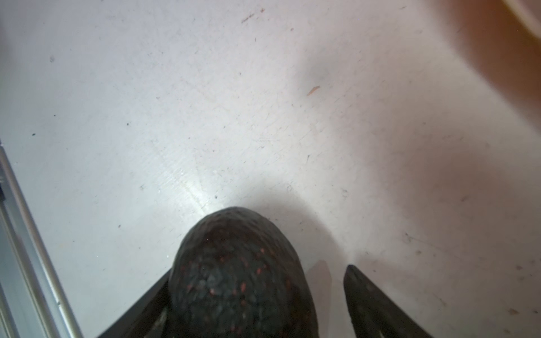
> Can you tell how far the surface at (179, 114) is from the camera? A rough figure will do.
around 13 cm
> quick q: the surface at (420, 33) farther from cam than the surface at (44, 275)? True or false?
false
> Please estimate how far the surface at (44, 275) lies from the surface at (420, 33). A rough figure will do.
around 30 cm
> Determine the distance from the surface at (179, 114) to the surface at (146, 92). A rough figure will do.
around 3 cm
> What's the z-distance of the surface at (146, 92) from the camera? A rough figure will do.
around 14 cm
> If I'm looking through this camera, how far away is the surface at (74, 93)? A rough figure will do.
around 15 cm
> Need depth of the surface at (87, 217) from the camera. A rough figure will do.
around 14 cm
